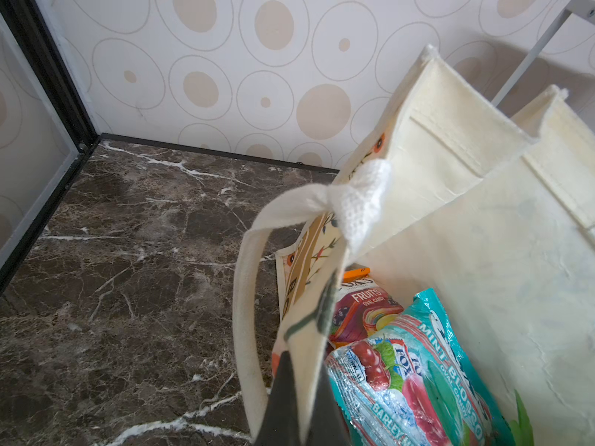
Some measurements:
### At what distance from the camera does the spot at pixel <250, 34> appear?
Maybe 37.8 cm.

### How far is the spot at pixel <209, 380> from me, looking through this camera?
The spot at pixel <209, 380> sits about 28.6 cm away.

### I'd like to know the distance between the spot at pixel <250, 34> and the spot at pixel <275, 40>.
It's about 3.9 cm.

### Give me the range from the camera to the spot at pixel <552, 217>.
Looks like 16.7 cm.

### How far is the spot at pixel <30, 429> from me, looking through this camera?
About 23.6 cm from the camera.

### Estimate the camera's range to the spot at pixel <69, 45>.
37.8 cm.

### So how far away from us is the spot at pixel <471, 58> in this picture?
Approximately 41.7 cm.

